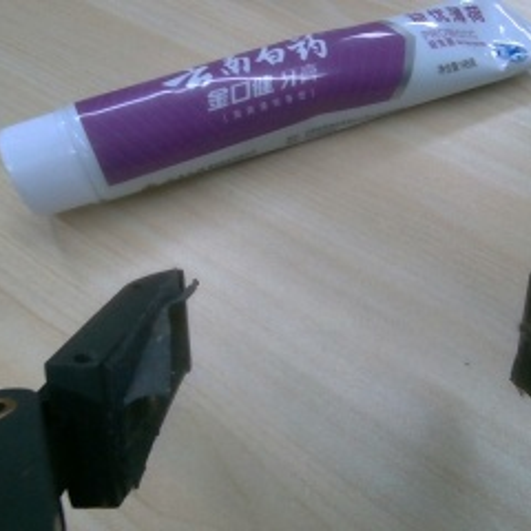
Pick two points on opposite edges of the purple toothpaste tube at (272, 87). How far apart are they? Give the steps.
Physical size ~ 3.1 cm
Endpoints: (261, 49), (290, 144)
Size in the image = sqrt((290 - 261)**2 + (144 - 49)**2) = 99 px
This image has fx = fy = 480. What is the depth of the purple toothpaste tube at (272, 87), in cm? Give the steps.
Depth = focal length * physical size / size in the image = 480 * 3.1 / 99 = 15.0 cm
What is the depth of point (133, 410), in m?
0.07
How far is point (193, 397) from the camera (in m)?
0.13
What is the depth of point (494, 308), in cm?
14.5
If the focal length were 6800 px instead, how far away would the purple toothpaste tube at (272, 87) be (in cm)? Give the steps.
Depth = focal length * physical size / size in the image = 6800 * 3.1 / 99 = 212.9 cm
